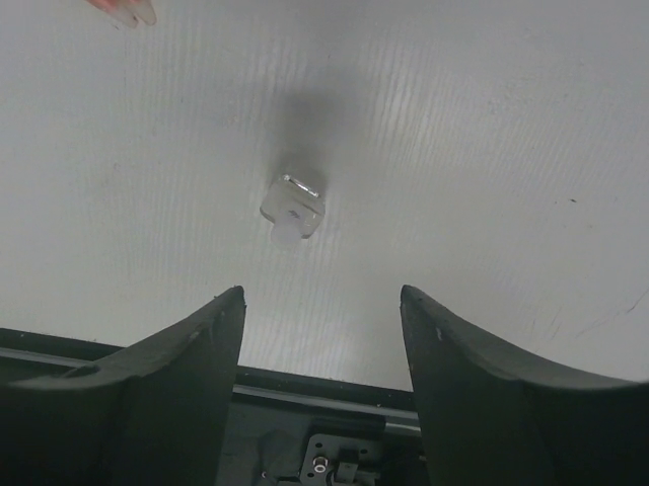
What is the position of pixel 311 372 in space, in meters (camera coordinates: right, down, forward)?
(-0.011, 0.100, 0.319)

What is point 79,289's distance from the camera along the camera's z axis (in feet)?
0.938

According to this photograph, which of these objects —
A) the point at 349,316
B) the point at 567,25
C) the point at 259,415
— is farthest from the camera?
the point at 259,415

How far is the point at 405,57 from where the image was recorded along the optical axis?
0.731ft

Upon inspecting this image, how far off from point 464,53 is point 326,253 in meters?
0.148

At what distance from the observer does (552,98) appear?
0.232 m

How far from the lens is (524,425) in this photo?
0.060 metres

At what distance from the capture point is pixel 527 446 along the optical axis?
60 millimetres

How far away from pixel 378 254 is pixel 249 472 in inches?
9.56

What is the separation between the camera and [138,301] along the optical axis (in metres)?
0.290

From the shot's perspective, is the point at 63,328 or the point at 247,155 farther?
the point at 63,328

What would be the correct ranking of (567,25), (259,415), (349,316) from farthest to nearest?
(259,415), (349,316), (567,25)

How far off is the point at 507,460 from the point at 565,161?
236 mm

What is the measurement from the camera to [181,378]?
0.084 metres

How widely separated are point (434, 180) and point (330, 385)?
0.608ft

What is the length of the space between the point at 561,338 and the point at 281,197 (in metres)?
0.243

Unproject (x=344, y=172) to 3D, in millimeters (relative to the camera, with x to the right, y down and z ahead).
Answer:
(12, -48, 250)

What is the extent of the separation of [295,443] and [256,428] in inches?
1.49

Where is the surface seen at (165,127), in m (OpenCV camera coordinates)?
(-0.097, -0.074, 0.239)

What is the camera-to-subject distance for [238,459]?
353 mm

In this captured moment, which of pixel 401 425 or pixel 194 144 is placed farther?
pixel 401 425

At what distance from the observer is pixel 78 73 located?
0.226 meters
